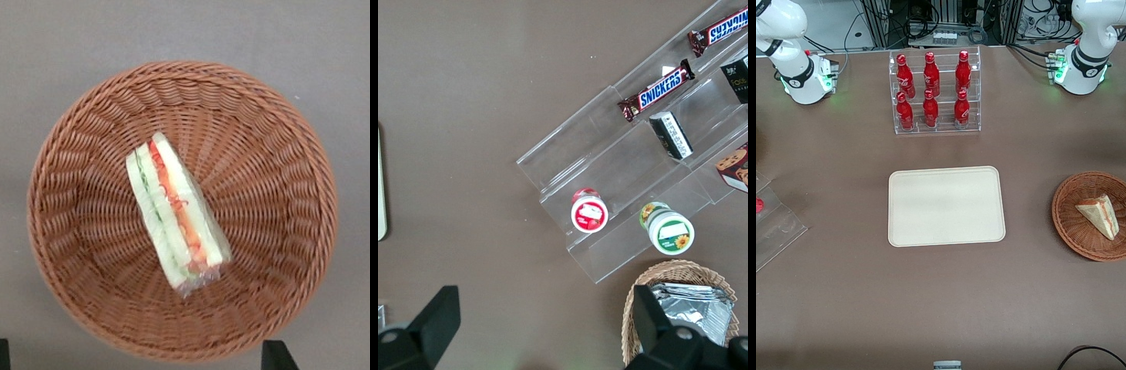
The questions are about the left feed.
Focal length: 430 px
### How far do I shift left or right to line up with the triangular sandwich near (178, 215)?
Right by 1.9 centimeters

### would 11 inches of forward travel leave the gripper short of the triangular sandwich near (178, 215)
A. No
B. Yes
A.

